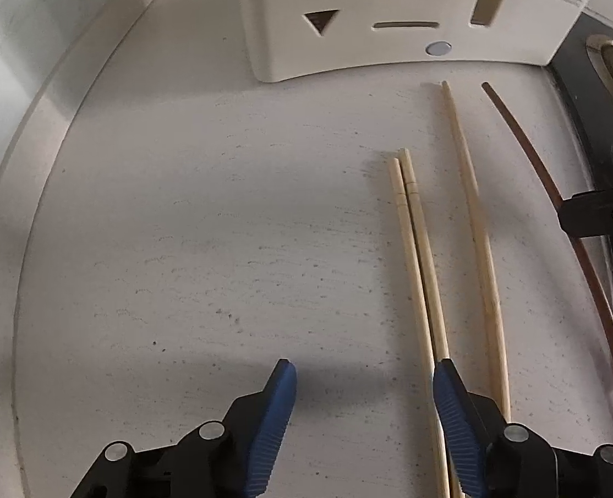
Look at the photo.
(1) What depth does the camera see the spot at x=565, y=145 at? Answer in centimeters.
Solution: The depth is 16.0 cm.
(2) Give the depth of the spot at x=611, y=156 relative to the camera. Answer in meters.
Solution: Maybe 0.156 m.
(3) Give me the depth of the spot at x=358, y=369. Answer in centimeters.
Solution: Roughly 12.4 cm.
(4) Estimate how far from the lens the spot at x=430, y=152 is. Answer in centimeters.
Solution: Depth: 15.8 cm.
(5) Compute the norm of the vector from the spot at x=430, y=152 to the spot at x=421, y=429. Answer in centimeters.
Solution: About 13.0 cm.
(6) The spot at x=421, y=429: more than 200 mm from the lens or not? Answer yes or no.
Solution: No.
